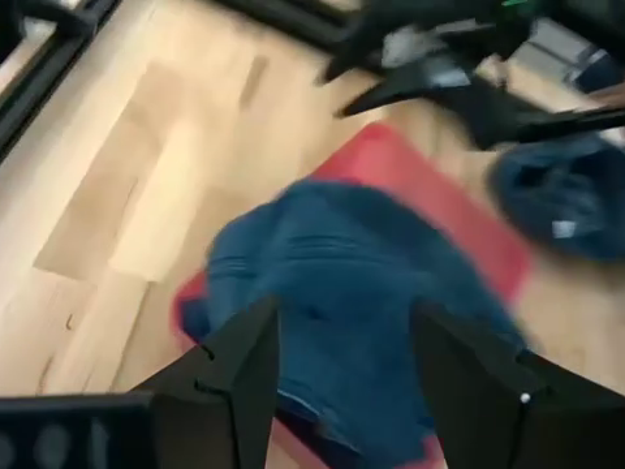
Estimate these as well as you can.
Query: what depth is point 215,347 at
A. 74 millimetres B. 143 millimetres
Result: A
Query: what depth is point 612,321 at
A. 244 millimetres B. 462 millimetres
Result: B
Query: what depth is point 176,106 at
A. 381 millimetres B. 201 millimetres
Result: A
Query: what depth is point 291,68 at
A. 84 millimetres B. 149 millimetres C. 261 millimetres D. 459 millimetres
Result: D
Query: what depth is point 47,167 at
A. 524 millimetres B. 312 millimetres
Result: B
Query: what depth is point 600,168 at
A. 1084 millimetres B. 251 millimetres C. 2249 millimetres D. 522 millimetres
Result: D
